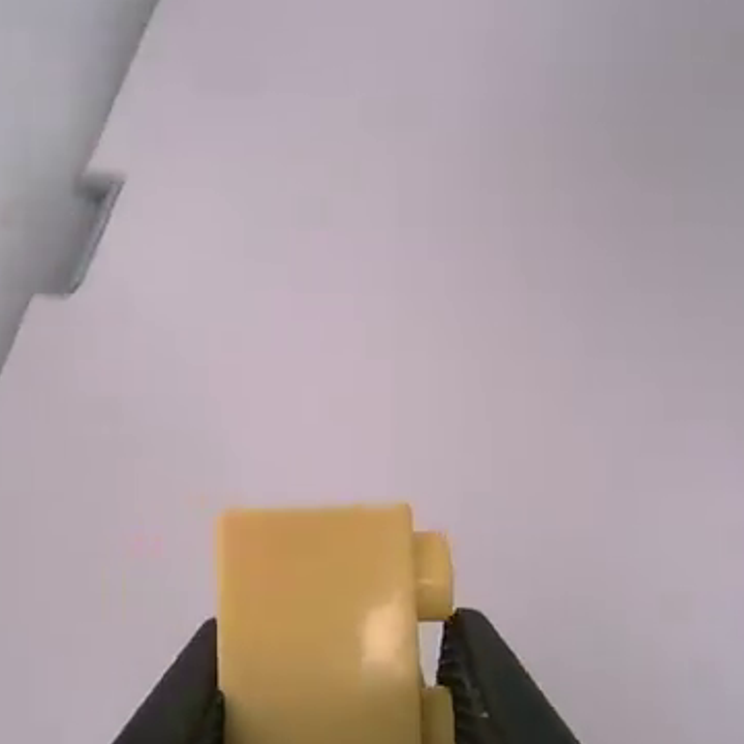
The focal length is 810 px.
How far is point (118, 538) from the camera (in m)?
0.321
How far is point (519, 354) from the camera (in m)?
0.267
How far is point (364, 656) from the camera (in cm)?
7.9
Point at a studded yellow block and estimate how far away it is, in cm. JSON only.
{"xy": [335, 732], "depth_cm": 7.7}
